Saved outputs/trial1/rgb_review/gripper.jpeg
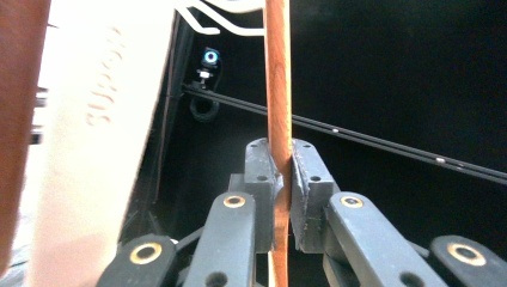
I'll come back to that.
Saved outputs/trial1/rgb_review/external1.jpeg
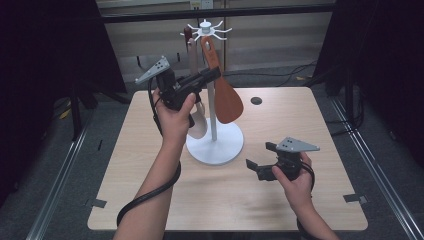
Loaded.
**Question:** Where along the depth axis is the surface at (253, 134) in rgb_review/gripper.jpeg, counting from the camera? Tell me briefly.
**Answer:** About 1320 mm from the camera.

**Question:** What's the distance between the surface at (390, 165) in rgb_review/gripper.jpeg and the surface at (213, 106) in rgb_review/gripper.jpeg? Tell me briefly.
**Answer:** I get 903 mm.

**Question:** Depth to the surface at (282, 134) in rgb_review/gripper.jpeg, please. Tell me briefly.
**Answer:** Close to 95 mm.

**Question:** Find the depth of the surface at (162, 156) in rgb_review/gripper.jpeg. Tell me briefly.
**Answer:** Estimated at 1459 mm.

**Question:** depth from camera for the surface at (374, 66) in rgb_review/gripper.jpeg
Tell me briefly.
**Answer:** That's 1062 mm.

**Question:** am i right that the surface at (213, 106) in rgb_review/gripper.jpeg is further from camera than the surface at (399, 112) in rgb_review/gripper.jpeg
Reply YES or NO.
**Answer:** YES.

